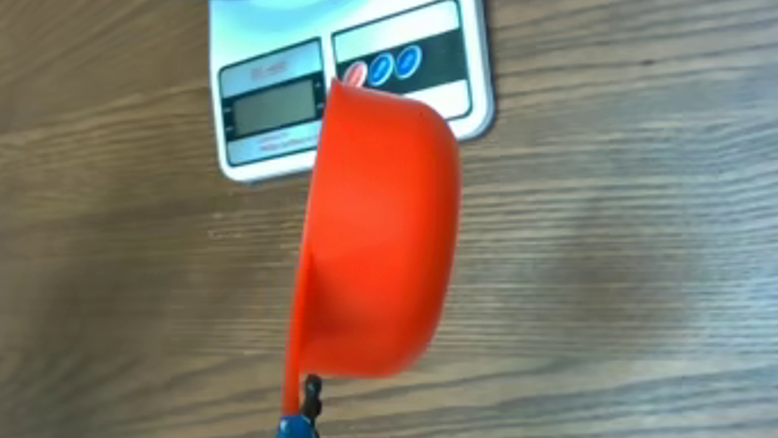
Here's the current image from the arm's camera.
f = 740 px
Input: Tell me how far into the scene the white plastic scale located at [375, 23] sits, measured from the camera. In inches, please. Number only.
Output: 13.9
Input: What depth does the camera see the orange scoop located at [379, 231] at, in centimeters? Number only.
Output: 13.5
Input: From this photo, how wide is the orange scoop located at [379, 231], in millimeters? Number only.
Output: 28
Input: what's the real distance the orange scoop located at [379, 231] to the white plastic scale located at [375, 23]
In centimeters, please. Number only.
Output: 24.2
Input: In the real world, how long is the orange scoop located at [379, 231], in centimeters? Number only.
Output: 5.5
